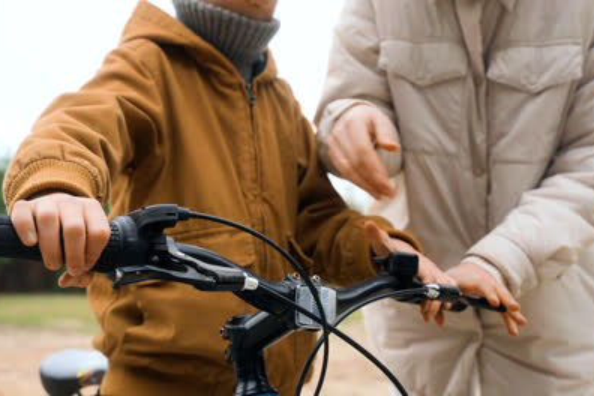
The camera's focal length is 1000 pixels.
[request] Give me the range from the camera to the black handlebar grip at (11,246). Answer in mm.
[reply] 724
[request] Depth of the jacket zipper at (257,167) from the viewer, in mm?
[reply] 1131
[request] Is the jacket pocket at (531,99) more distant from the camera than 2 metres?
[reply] Nope
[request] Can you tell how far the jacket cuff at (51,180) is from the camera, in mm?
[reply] 801
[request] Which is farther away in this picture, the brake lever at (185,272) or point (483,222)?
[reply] point (483,222)
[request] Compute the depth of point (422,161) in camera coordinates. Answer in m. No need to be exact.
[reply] 1.33
